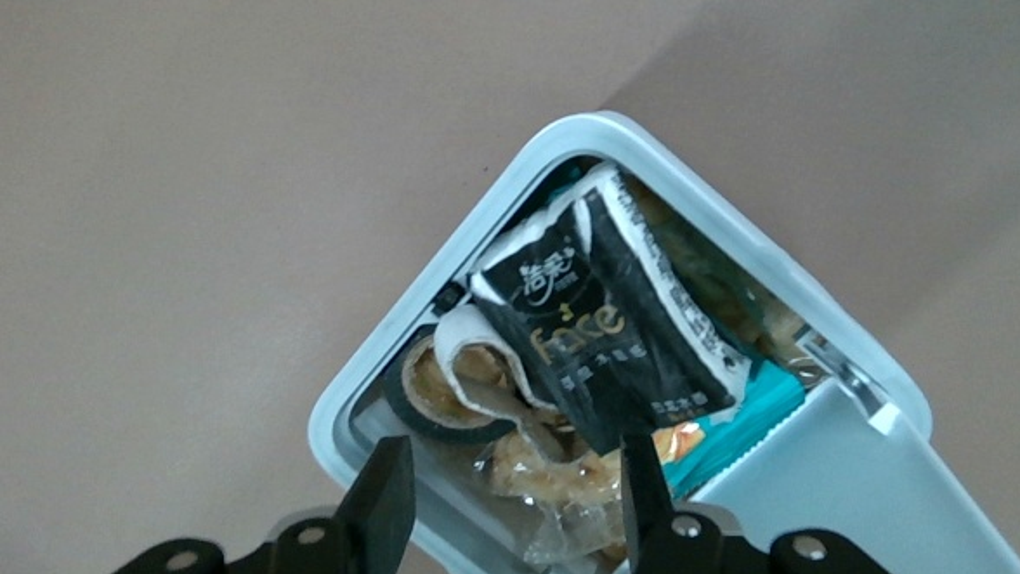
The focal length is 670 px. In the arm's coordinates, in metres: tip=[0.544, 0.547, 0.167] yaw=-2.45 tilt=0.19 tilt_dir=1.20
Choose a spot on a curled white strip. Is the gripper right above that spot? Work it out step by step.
Curled white strip: at (477, 351)
Going straight down, the gripper lands at: (537, 409)
Error right in the picture ≈ -0.019 m
Error up in the picture ≈ 0.013 m
Picture right, in the arm's axes = (cos(yaw), sin(yaw)) = (cos(-2.45), sin(-2.45)) = (-0.770, -0.638)
Picture up, in the arm's axes = (-sin(yaw), cos(yaw)) = (0.638, -0.770)
Move = error right × picture right + error up × picture up = -0.019 × (-0.770, -0.638) + 0.013 × (0.638, -0.770) = (0.023, 0.002) m
Goal = tip + move = (0.544, 0.547) + (0.023, 0.002) = (0.567, 0.549) m
Length of the move = √(0.023² + 0.002²) = 0.023 m
Lined up (within 0.02 m)? 0.023 ≥ 0.02, so no
